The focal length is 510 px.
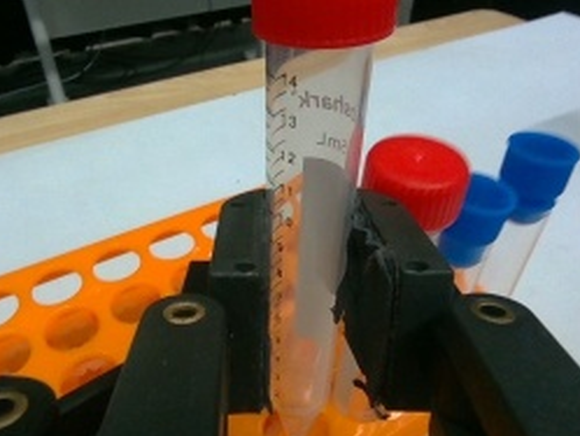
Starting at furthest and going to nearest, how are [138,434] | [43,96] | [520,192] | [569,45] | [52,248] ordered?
[43,96], [569,45], [52,248], [520,192], [138,434]

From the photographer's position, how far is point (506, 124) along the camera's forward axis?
0.375 meters

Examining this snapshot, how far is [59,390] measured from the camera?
0.147 metres

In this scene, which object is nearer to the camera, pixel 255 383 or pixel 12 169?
pixel 255 383

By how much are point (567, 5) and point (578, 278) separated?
3.448ft

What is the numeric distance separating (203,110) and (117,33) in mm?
1874

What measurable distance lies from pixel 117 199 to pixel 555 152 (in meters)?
0.239

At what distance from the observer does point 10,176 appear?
310 mm

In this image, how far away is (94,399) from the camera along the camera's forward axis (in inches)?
2.73

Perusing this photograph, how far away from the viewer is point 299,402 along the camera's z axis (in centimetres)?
10.5

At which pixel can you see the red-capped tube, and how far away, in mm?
[315,171], 73 mm

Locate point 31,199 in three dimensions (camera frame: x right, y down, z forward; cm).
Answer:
(-15.5, -1.1, 29.3)

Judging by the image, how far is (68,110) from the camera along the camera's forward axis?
417mm

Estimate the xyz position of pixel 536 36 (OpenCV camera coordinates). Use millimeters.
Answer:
(245, -181, 515)

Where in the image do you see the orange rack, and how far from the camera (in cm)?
(1, 332), 16.3 cm

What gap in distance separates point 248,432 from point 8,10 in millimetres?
2053

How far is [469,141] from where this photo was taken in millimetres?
357

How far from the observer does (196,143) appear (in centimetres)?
34.5

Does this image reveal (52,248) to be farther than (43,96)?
No
